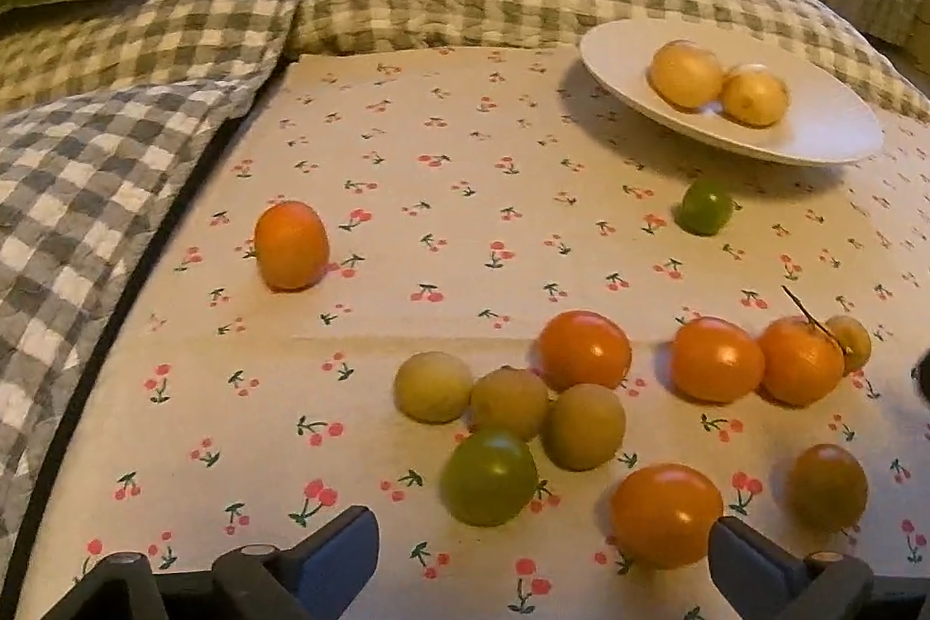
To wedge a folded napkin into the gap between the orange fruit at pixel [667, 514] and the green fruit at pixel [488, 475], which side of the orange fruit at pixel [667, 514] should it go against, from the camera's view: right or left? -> left
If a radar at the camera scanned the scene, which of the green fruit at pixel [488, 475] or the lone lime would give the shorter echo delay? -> the green fruit
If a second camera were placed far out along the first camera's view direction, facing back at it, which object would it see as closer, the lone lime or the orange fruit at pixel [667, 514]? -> the lone lime
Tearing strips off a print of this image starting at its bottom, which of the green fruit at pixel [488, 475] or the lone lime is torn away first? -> the green fruit
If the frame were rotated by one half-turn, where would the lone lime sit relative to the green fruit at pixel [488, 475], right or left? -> left
